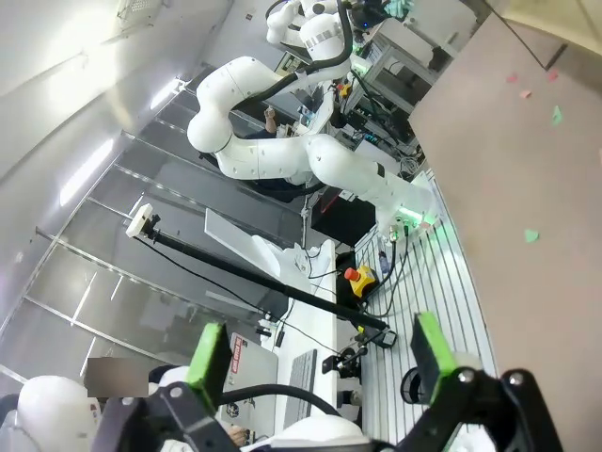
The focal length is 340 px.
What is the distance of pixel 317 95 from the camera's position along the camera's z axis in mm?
2716

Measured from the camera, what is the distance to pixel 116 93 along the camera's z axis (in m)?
2.703

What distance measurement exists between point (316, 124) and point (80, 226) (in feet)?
7.252

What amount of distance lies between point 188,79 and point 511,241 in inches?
215.99

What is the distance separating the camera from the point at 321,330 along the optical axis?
104.2 centimetres

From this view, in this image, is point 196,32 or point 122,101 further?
point 196,32

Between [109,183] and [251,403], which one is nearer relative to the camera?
[251,403]

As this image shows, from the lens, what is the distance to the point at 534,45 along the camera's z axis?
1.801 feet

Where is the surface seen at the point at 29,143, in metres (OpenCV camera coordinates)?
(-1.771, -0.587, 1.649)

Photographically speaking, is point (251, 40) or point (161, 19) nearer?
point (161, 19)

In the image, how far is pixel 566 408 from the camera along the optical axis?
28.7cm

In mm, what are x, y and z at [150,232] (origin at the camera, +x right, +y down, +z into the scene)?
(-283, -3, 598)

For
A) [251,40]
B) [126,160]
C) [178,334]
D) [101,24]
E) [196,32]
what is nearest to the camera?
[101,24]

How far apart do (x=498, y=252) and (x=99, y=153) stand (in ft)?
11.613

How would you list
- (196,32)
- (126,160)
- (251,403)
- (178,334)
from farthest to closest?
1. (196,32)
2. (126,160)
3. (178,334)
4. (251,403)

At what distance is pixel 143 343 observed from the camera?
2.309m

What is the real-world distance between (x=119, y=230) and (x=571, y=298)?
125.77 inches

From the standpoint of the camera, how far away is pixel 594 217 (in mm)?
352

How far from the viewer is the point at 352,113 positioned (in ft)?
7.264

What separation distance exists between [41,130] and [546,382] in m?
2.657

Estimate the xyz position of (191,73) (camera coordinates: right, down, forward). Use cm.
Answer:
(-177.3, -258.0, 487.1)

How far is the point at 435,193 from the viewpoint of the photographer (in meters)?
0.958

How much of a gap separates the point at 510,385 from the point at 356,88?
2.240m
